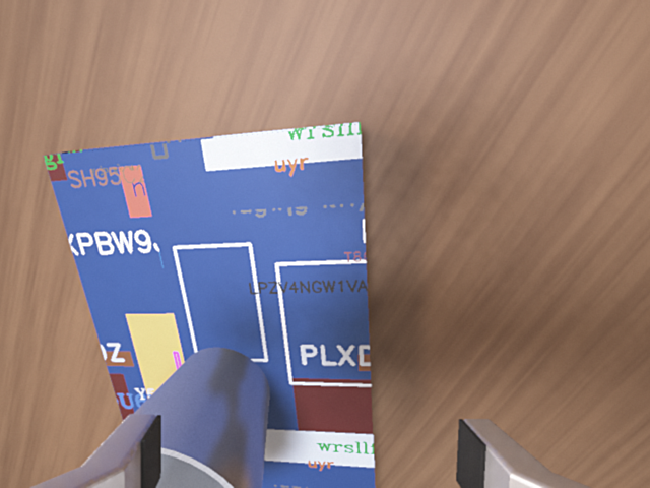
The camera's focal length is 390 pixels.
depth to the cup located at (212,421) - 0.165 metres
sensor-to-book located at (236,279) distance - 0.208 metres
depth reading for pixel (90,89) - 0.197 metres
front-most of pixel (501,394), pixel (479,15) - pixel (479,15)
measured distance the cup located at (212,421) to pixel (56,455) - 0.233 metres
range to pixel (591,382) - 0.235 metres
